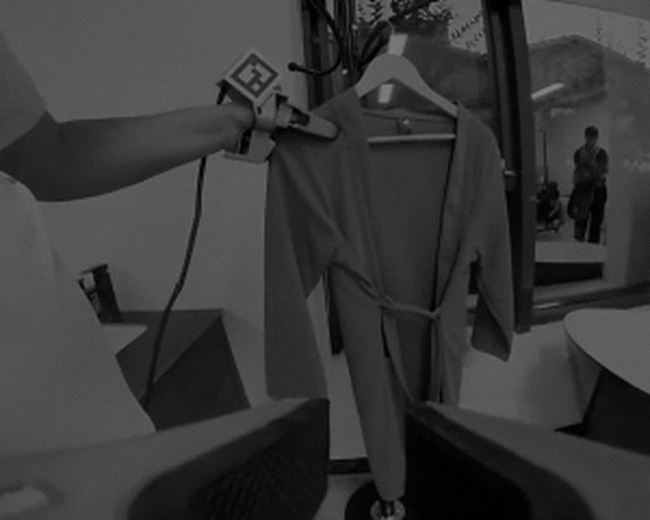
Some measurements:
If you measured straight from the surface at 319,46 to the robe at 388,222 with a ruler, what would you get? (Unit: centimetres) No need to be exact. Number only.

79

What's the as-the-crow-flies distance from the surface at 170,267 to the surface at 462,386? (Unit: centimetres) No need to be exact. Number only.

104

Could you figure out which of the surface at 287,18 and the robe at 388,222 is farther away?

surface at 287,18

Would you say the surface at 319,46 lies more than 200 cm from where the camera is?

no

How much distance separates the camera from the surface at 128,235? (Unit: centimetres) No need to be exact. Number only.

99

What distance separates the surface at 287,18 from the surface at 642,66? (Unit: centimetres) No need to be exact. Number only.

151

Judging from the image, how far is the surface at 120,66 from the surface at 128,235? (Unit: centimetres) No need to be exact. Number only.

54

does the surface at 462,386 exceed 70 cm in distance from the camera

yes

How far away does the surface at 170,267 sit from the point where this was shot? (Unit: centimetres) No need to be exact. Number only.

100

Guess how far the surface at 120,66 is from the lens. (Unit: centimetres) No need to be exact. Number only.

87

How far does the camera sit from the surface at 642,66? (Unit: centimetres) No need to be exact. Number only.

89

